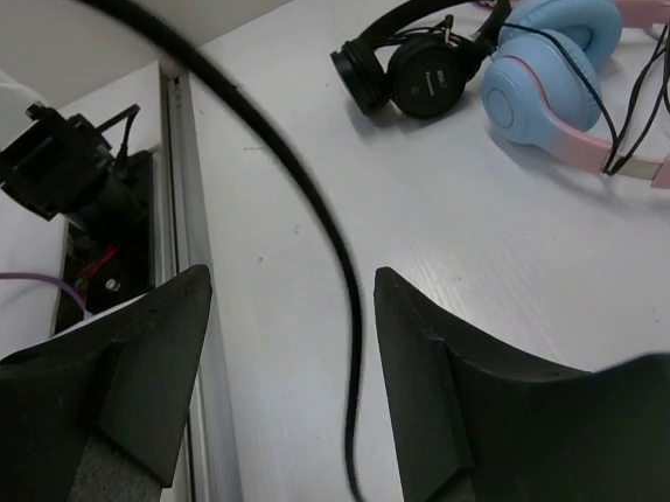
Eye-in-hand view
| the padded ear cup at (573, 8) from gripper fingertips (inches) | 13 |
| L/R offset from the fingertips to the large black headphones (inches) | right 4 |
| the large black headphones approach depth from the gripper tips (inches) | 10 |
